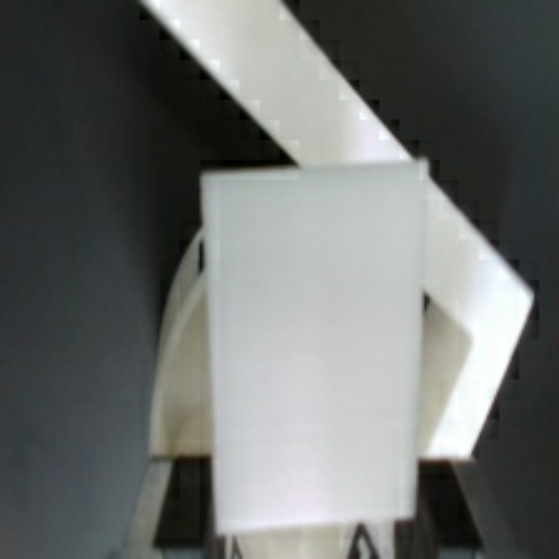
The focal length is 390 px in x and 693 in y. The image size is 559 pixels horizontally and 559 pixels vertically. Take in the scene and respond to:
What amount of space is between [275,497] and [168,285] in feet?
0.25

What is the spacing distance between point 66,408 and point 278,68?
0.12 meters

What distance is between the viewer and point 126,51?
138 mm

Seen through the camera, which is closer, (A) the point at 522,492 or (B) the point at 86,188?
(B) the point at 86,188

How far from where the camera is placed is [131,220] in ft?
0.50

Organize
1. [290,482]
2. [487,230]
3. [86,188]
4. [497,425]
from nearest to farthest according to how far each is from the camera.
[290,482]
[86,188]
[487,230]
[497,425]

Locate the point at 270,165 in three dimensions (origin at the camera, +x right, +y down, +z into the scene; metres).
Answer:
(-0.005, -0.024, 0.157)

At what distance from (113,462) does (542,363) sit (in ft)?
0.70

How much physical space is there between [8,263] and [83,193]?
3.2cm

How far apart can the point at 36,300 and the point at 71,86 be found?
4.9 cm

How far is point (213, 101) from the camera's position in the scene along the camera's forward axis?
14.7 centimetres

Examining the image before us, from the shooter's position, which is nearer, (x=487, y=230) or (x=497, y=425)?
(x=487, y=230)

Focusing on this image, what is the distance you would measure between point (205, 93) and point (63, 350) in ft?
0.27

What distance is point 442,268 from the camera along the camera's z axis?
147mm

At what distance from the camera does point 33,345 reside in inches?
6.10

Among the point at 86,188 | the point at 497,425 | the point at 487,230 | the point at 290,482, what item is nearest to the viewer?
the point at 290,482

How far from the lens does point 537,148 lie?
0.585 feet

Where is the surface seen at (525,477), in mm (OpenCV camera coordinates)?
(136, 64, 222)

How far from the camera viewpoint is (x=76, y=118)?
0.460ft

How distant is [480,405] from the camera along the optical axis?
16.4 cm

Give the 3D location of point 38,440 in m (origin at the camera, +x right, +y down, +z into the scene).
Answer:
(-0.101, 0.039, 0.164)

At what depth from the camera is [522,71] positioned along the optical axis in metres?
0.17
